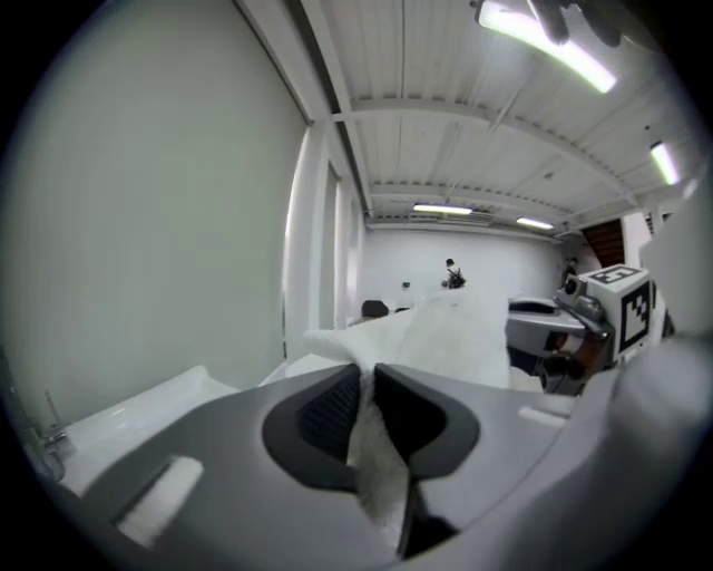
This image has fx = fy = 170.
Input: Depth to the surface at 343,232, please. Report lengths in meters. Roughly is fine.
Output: 2.11 m.
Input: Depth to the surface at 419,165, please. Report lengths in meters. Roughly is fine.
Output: 2.14 m.
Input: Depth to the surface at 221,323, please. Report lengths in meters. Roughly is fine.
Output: 0.61 m.
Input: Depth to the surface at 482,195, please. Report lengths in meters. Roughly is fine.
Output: 2.47 m.
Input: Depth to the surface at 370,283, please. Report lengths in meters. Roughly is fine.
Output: 4.29 m.
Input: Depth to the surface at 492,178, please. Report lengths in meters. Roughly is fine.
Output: 2.07 m.
